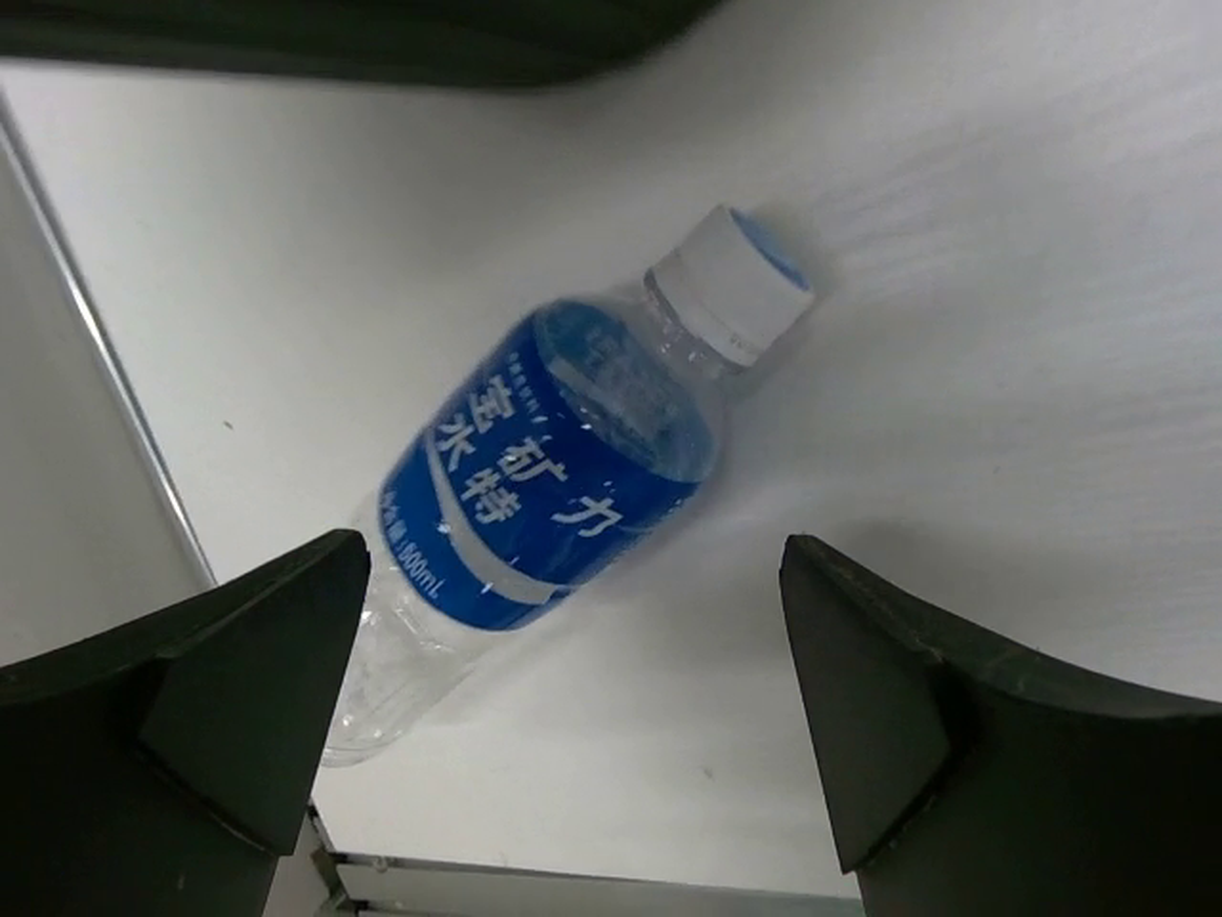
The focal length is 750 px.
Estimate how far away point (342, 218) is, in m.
0.24
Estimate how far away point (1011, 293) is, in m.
0.16
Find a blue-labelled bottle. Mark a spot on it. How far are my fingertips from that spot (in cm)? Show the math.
Where the fingertips would meet: pixel (569, 550), depth ≈ 14.9 cm
Blue-labelled bottle: pixel (583, 430), depth ≈ 15.3 cm
Forward = object depth - fingertip depth = 15.3 - 14.9 = 0.4 cm
Right of the fingertips ≈ 0.3 cm
Down from the fingertips ≈ -2.4 cm
Total distance = sqrt(forward^2 + right^2 + down^2) = sqrt(0.4^2 + 0.3^2 + (-2.4)^2) = 2.5 cm
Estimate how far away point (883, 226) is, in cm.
17.1
